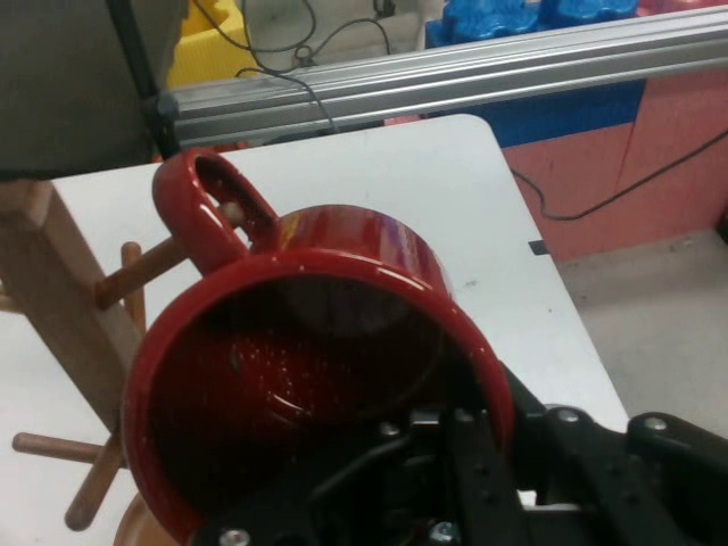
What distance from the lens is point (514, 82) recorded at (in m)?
0.93

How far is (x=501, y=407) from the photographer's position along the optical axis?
0.15 m

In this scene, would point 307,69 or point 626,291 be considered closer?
point 307,69

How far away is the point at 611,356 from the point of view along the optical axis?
121.4 centimetres

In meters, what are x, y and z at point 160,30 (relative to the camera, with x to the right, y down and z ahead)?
(-0.259, -0.309, 0.885)

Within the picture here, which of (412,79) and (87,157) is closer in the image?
(87,157)

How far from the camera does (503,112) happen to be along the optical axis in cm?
103.2

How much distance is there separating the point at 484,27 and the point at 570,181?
334 millimetres

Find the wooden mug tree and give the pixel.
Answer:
(57, 286)

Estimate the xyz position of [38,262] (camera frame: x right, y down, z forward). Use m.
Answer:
(-0.101, -0.003, 0.214)

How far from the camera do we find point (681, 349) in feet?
3.95

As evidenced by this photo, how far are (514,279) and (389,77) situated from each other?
0.41m

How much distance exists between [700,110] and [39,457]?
1065 millimetres

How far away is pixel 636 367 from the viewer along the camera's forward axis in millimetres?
1191

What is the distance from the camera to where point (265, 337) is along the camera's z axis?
0.684 feet

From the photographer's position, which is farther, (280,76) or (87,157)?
(280,76)

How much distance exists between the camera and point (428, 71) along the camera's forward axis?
89.1 centimetres

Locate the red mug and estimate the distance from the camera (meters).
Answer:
(308, 364), 0.214 meters

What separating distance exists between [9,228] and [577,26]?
3.140 feet
